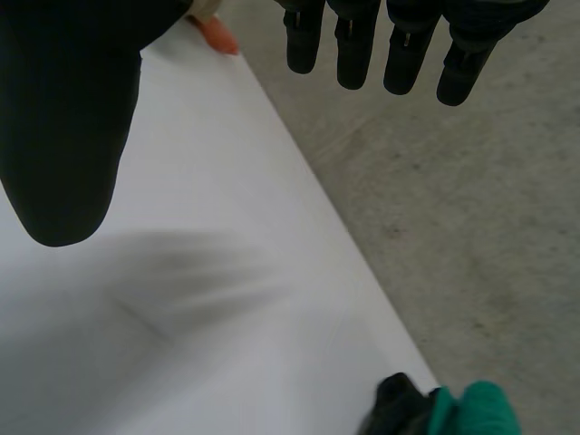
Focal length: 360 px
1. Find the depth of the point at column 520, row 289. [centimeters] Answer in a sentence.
The point at column 520, row 289 lies at roughly 55.0 centimeters from the camera.
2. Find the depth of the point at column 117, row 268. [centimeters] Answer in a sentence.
The point at column 117, row 268 lies at roughly 22.2 centimeters from the camera.
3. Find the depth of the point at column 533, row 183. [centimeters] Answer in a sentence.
The point at column 533, row 183 lies at roughly 54.7 centimeters from the camera.
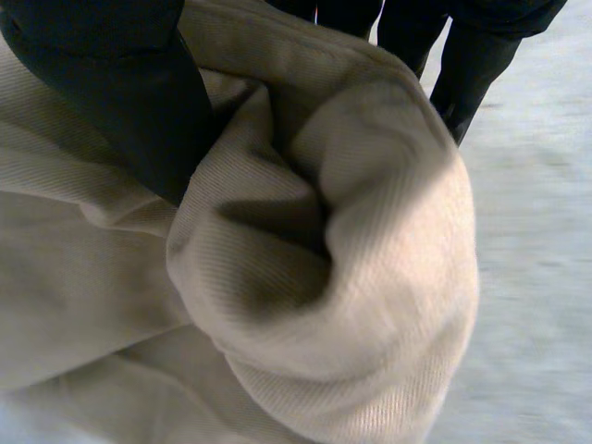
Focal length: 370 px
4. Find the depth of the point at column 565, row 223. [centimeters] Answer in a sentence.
The point at column 565, row 223 lies at roughly 50.4 centimeters from the camera.
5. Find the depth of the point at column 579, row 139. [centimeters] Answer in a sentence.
The point at column 579, row 139 lies at roughly 52.5 centimeters from the camera.
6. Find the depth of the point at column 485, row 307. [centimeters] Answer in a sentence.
The point at column 485, row 307 lies at roughly 49.9 centimeters from the camera.
